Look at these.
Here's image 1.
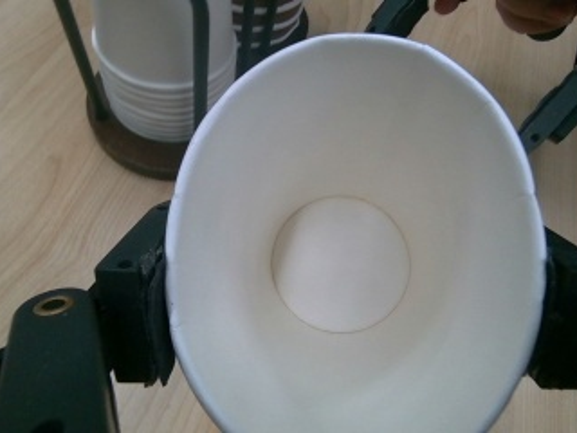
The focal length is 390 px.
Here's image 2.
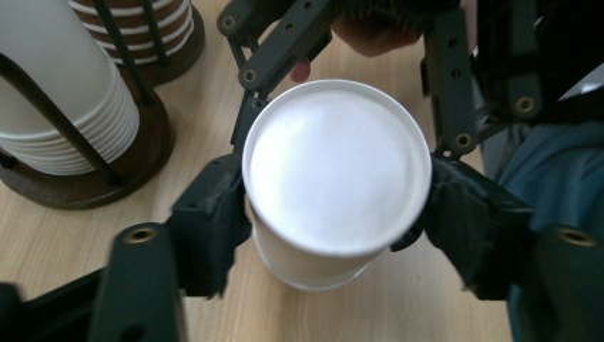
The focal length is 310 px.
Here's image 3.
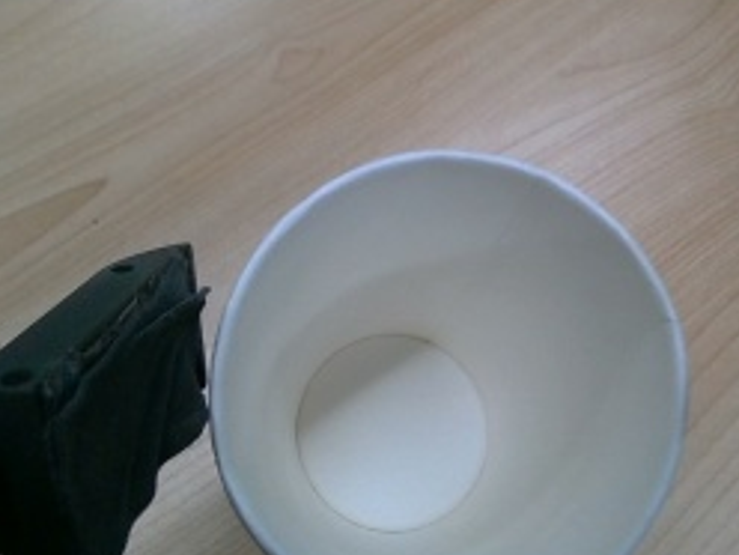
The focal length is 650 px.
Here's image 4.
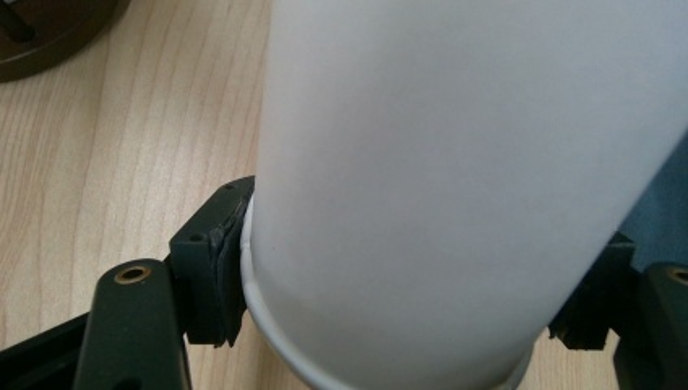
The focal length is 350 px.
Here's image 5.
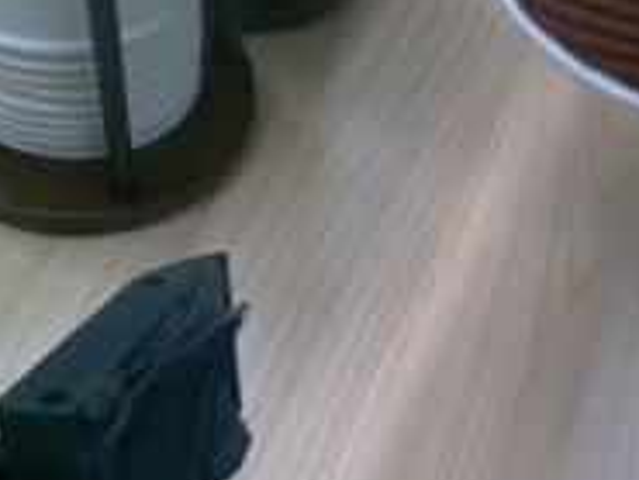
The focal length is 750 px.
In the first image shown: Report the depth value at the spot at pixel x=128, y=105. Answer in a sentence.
In camera coordinates, the spot at pixel x=128, y=105 has a depth of 8.4 inches.
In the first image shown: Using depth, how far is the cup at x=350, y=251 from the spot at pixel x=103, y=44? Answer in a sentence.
From the cup at x=350, y=251 to the spot at pixel x=103, y=44 it is 6.2 inches.
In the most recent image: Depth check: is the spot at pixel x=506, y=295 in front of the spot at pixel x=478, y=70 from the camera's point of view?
Yep
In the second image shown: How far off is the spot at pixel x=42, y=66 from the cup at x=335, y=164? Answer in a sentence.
The distance from the cup at x=335, y=164 to the spot at pixel x=42, y=66 is 5.6 inches.
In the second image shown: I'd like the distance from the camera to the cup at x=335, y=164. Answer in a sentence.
The image puts the cup at x=335, y=164 at a depth of 3.4 inches.
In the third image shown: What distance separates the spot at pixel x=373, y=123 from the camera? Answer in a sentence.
The distance from the camera to the spot at pixel x=373, y=123 is 8.5 inches.
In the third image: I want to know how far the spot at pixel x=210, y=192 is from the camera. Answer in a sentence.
The z-distance from the camera to the spot at pixel x=210, y=192 is 8.0 inches.
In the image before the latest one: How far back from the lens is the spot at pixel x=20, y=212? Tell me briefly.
The depth of the spot at pixel x=20, y=212 is 5.0 inches.
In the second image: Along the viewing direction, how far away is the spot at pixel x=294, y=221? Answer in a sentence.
From the look of it, the spot at pixel x=294, y=221 is 3.1 inches from the camera.
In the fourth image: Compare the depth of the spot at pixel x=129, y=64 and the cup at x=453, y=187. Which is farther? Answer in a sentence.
Seen from the camera, of the spot at pixel x=129, y=64 and the cup at x=453, y=187 the further one is the spot at pixel x=129, y=64.
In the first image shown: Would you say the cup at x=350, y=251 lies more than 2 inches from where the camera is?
Yep
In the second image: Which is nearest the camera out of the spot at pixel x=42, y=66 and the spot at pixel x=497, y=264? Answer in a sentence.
Of the two, the spot at pixel x=42, y=66 and the spot at pixel x=497, y=264, the one nearest the camera is the spot at pixel x=497, y=264.
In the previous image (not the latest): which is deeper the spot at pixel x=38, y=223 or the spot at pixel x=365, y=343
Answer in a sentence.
As for the spot at pixel x=38, y=223 and the spot at pixel x=365, y=343, the farther away is the spot at pixel x=38, y=223.
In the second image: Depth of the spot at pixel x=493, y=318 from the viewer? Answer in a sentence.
The z-distance from the camera to the spot at pixel x=493, y=318 is 8.2 inches.
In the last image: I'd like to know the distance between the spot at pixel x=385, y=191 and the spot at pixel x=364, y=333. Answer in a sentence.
The spot at pixel x=364, y=333 lies at a distance from the spot at pixel x=385, y=191 of about 2.2 inches.
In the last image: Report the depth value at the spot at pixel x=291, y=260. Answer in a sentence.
From where the picture was taken, the spot at pixel x=291, y=260 is about 9.7 inches away.
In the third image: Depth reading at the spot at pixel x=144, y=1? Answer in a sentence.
The camera is separated from the spot at pixel x=144, y=1 by 8.9 inches.
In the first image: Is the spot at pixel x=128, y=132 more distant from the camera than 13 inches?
Nope
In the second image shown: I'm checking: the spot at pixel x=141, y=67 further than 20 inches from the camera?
Nope
